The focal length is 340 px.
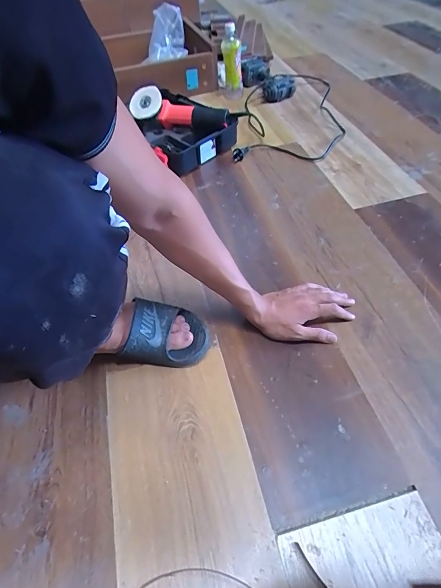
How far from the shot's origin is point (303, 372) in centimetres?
56.4

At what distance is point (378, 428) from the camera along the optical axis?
1.649ft

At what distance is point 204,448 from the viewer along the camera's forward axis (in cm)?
49.6

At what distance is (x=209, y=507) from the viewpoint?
449mm

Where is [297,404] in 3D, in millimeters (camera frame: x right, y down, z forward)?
(122, 175, 531)

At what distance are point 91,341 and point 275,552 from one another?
0.389m

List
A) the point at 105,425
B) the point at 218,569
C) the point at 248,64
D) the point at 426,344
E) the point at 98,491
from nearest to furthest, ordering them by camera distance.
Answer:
the point at 218,569 → the point at 98,491 → the point at 105,425 → the point at 426,344 → the point at 248,64

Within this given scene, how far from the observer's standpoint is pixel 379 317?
0.620 m

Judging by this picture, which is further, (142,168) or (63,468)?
(63,468)

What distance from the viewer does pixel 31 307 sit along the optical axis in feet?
0.516

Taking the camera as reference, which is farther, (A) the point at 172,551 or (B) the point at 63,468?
(B) the point at 63,468

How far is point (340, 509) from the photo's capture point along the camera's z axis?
1.443 feet

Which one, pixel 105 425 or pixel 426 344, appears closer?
pixel 105 425

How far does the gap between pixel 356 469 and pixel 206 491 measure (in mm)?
210

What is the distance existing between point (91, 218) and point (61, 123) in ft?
0.297

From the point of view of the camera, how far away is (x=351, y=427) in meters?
0.503

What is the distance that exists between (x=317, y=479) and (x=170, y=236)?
387mm

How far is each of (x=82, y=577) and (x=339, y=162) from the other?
3.445 ft

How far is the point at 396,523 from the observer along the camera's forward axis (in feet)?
1.409

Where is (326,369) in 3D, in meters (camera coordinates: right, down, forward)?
(0.178, 0.127, 0.566)

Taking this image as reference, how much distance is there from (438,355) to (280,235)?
0.390m

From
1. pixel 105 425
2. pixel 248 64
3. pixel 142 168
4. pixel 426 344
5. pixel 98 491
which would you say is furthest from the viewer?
pixel 248 64

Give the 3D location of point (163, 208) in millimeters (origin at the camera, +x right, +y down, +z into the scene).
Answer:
(-68, -102, 398)
